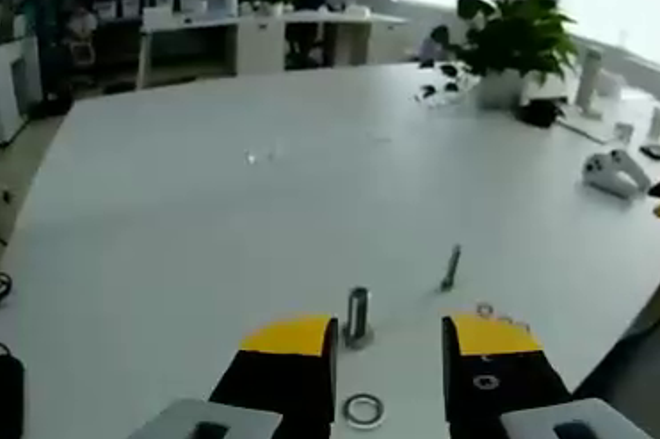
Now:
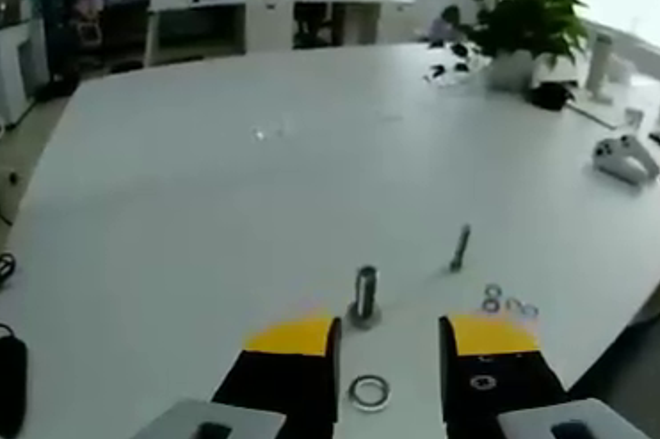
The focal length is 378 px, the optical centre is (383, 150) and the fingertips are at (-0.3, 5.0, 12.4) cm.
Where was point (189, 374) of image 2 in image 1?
[184, 385]
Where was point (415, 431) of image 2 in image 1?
out of view
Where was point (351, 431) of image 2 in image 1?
out of view
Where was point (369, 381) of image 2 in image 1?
[363, 400]
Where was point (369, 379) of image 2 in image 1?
[362, 398]
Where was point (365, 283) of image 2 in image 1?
[357, 304]
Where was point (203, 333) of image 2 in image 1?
[197, 352]
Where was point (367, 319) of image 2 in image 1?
[359, 338]
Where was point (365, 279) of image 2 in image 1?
[357, 300]
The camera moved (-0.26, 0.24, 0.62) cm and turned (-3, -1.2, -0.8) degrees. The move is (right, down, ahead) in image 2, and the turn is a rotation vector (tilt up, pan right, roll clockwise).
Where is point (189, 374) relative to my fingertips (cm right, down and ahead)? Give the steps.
Same point in image 1: (184, 385)
Lens distortion: too large to triangulate
Estimated depth ≈ 25.5 cm
Right of the camera ≈ -16.9 cm
Down from the camera ≈ 19.5 cm
From the fingertips = (right, down, depth) − fingertips = (-16.9, 19.5, 25.5) − (-0.3, 5.0, 12.4) = (-16.6, 14.5, 13.1) cm
If I closed now, would that point be between the fingertips? no
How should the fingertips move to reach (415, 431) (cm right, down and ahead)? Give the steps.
Same point in image 1: out of view, so can't triangulate
Estimated depth ≈ 23.9 cm
Right of the camera ≈ 2.6 cm
Down from the camera ≈ 22.3 cm
From the fingertips = (right, down, depth) − fingertips = (2.6, 22.3, 23.9) − (-0.3, 5.0, 12.4) = (2.9, 17.3, 11.5) cm
If I closed now, would that point be between the fingertips? no
